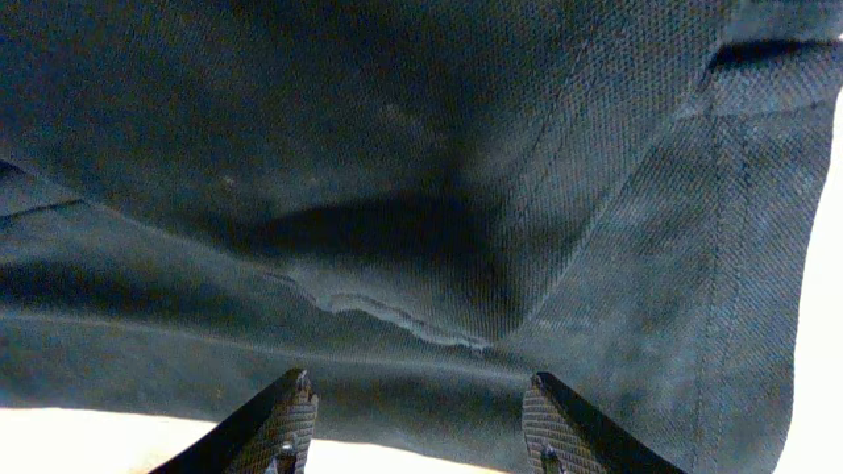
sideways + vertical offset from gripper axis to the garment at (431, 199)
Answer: 0.3cm to the right / 3.5cm up
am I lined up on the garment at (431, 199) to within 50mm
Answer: yes
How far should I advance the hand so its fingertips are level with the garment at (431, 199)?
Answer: roughly 2.9cm
